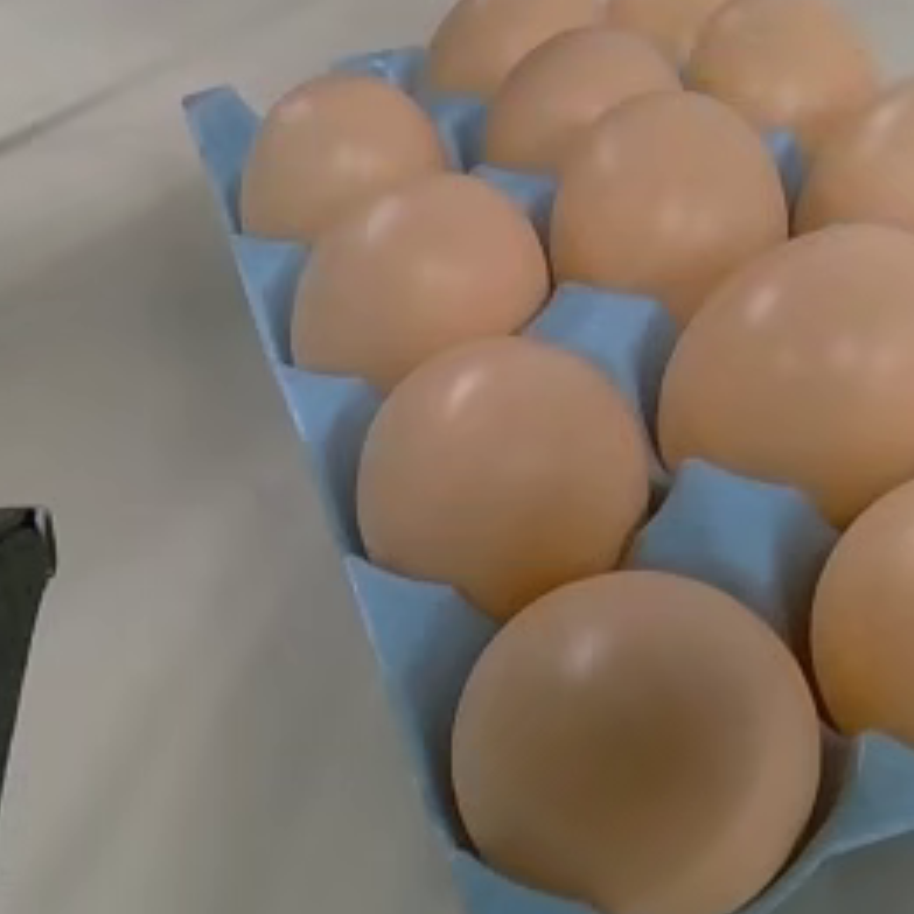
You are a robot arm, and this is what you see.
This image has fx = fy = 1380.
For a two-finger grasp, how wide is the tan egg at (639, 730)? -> Somewhere near 3.9 centimeters.
